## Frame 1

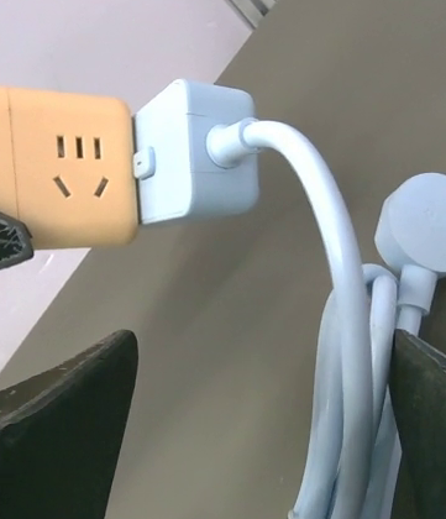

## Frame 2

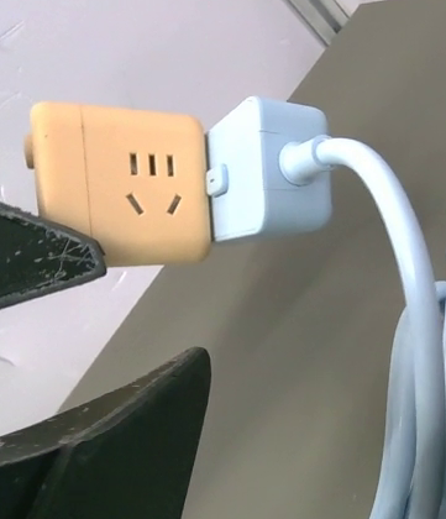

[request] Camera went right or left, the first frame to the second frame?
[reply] Left.
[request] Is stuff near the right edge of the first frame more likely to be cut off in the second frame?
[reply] Yes.
